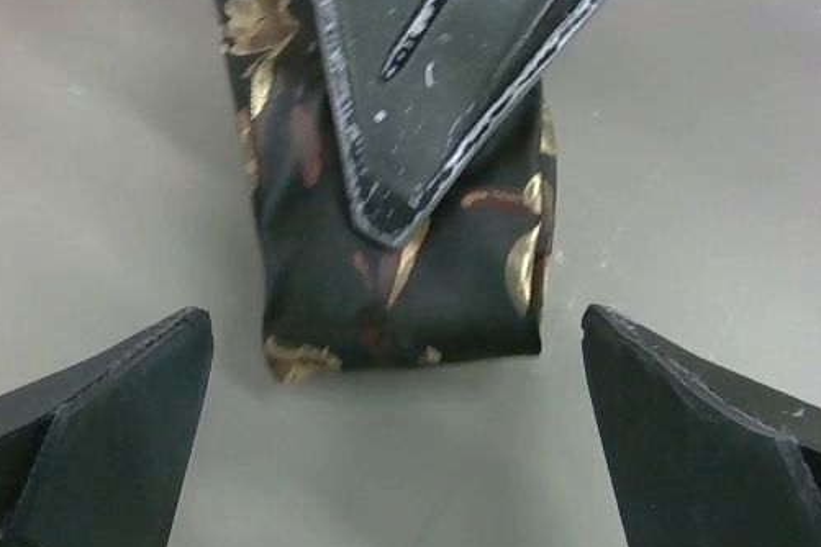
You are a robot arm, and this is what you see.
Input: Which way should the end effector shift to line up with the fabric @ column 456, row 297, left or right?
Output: right
